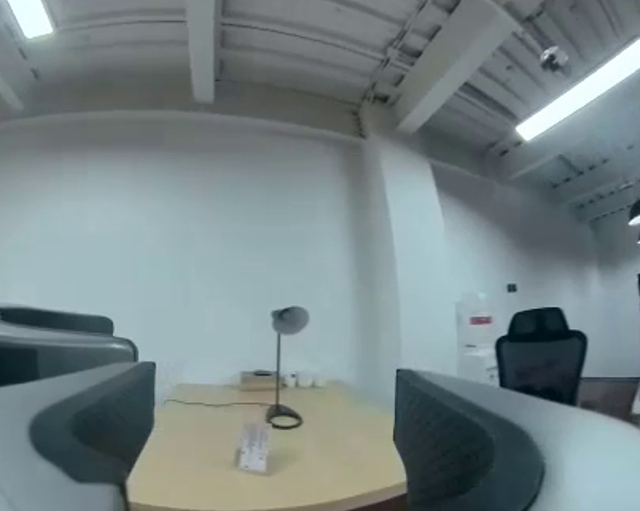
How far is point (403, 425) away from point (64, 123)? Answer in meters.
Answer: 2.533
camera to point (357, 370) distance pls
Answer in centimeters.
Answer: 155.2
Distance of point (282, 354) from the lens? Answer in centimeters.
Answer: 139.7
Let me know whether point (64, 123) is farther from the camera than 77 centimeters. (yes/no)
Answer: Yes.
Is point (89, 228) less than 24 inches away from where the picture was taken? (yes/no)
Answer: No.
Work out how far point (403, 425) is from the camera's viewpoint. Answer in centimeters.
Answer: 8.3
